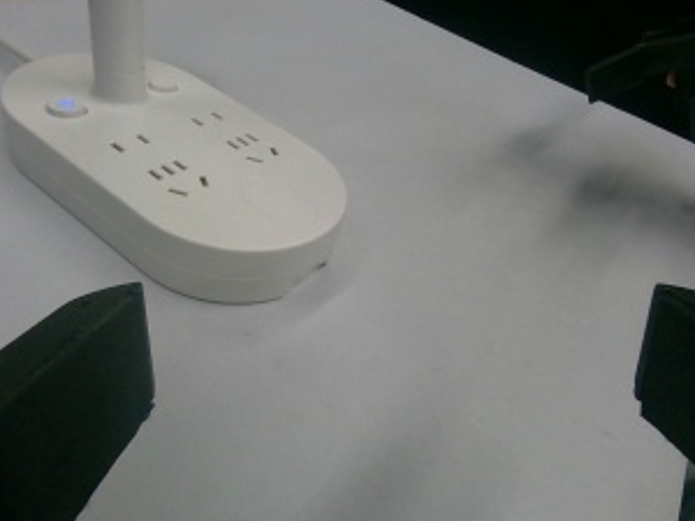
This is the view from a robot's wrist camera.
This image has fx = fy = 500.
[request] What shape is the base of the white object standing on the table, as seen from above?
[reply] Elongated oval with rounded ends
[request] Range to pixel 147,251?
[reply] 19.4 cm
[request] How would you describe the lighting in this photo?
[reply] Dim and somewhat dull
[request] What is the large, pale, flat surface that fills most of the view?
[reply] Table
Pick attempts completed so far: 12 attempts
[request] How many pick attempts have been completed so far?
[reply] So far, 12 pick attempts have been completed.
